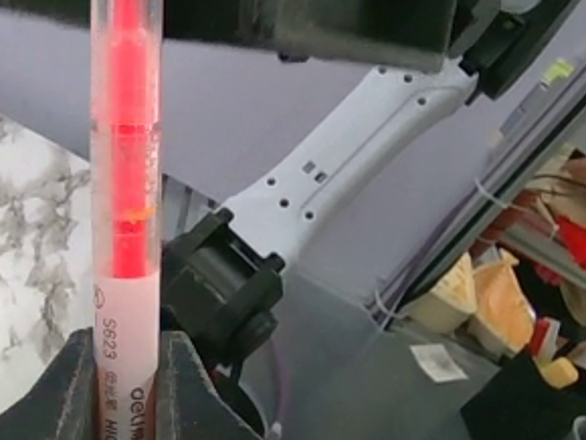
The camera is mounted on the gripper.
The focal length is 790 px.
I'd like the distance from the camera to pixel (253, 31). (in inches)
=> 4.5
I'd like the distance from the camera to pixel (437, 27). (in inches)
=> 7.0
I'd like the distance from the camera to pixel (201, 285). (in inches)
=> 20.2
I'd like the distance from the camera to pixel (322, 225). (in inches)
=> 20.9
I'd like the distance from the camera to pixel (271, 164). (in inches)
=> 33.3
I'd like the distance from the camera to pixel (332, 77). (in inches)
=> 31.6
